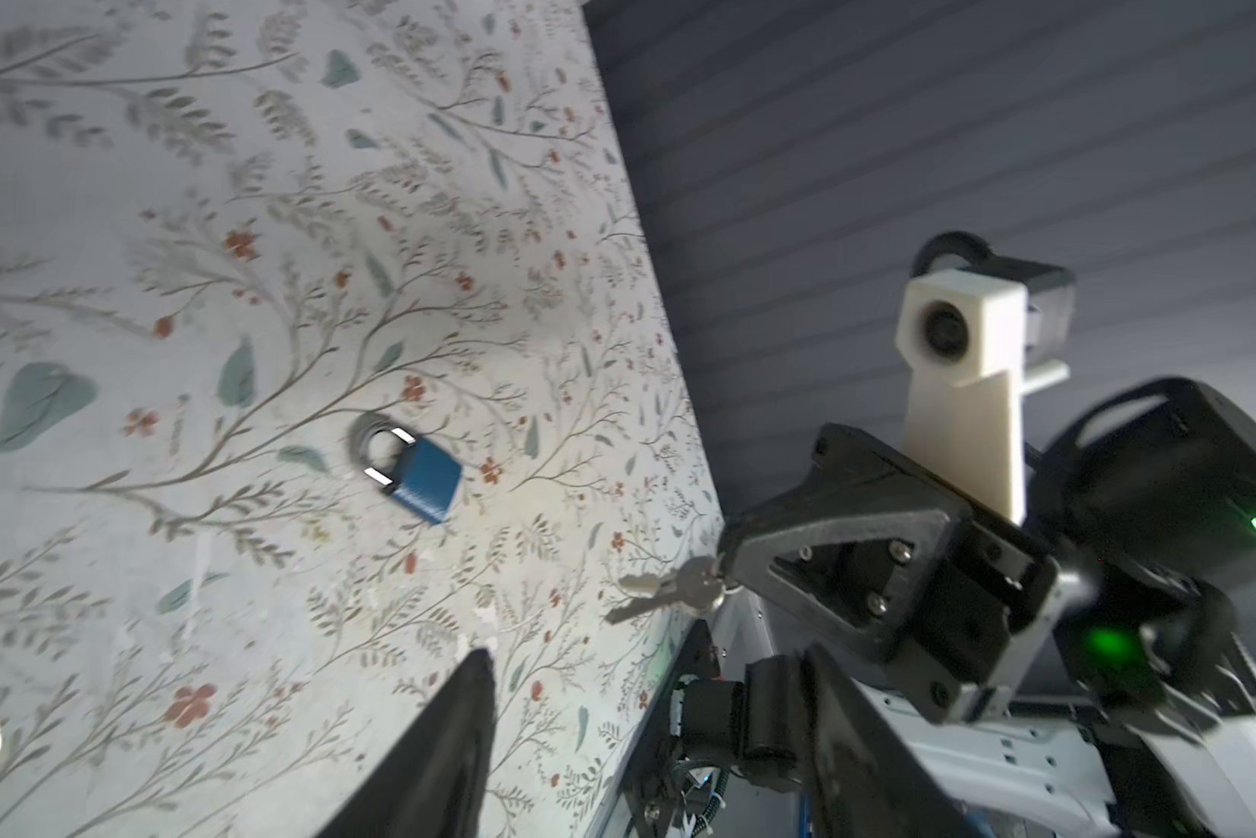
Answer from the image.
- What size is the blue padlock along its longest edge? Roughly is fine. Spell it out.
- sixty-four millimetres
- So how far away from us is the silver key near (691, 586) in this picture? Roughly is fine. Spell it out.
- one hundred seventy-nine millimetres
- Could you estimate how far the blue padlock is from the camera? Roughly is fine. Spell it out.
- two hundred eighty-one millimetres
